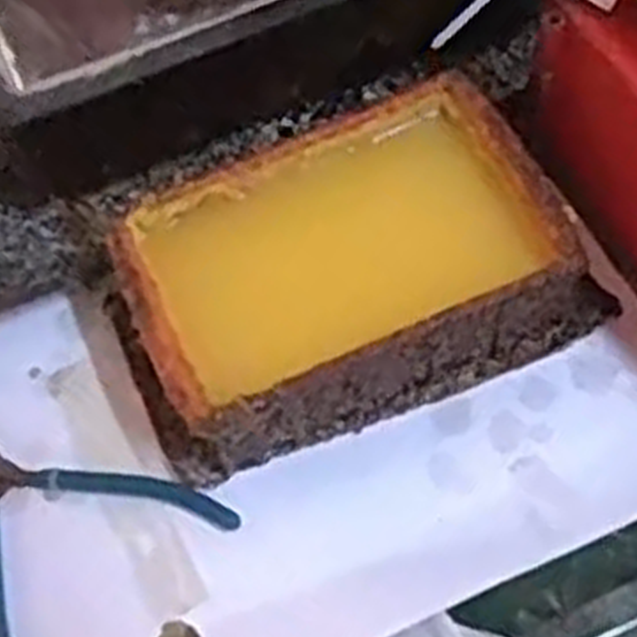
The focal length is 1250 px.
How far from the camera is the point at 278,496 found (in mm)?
595

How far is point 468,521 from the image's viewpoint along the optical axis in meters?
0.583

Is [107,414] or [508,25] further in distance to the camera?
[508,25]

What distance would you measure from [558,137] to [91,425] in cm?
28.1

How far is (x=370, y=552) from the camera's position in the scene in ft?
1.899

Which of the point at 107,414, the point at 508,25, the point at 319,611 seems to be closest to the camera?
the point at 319,611

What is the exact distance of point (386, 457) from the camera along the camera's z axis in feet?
1.979

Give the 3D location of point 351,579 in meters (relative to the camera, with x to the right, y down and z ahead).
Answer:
(0.015, 0.119, 0.573)

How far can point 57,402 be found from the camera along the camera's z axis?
2.098 feet

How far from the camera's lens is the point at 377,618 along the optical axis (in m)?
0.561

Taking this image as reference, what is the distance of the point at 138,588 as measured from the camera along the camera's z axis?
1.916 feet

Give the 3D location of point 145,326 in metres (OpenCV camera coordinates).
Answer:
(-0.080, 0.004, 0.580)

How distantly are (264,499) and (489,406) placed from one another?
11.9 centimetres

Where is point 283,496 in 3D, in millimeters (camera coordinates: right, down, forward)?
(-16, 84, 594)

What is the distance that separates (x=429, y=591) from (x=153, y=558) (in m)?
0.130

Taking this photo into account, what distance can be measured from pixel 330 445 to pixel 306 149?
0.148 metres

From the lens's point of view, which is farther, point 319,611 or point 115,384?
point 115,384

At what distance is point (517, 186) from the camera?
1.993 feet

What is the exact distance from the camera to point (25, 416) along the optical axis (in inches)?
25.03

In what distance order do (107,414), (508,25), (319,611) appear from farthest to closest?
(508,25), (107,414), (319,611)

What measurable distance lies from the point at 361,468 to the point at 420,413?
0.040m

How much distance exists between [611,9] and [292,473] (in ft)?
0.875

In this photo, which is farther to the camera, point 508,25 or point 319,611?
point 508,25
